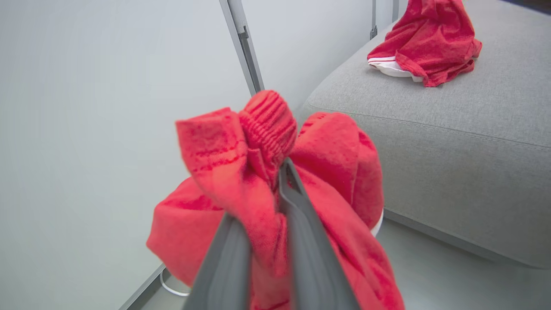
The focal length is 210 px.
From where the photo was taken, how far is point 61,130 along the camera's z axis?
350mm

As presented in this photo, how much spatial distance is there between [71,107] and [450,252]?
0.829 metres

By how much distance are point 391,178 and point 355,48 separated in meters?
1.058

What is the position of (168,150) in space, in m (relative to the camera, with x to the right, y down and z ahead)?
(-0.256, 0.006, 0.506)

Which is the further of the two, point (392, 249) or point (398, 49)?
point (392, 249)

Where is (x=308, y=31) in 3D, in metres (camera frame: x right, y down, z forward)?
(0.135, -0.466, 0.834)

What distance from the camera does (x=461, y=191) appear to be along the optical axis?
1.077 feet

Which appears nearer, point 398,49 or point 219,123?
point 219,123

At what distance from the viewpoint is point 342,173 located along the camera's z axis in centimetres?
11.1

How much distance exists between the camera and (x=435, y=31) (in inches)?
14.30

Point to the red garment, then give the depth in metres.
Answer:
(258, 189), 0.079 metres

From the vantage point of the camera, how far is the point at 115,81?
1.300 feet

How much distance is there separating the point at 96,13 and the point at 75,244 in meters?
0.439

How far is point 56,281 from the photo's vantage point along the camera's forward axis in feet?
1.253

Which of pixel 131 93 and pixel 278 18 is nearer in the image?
pixel 131 93

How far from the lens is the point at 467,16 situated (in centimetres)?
32.4

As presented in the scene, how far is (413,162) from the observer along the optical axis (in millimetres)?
360

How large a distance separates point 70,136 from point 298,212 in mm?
473
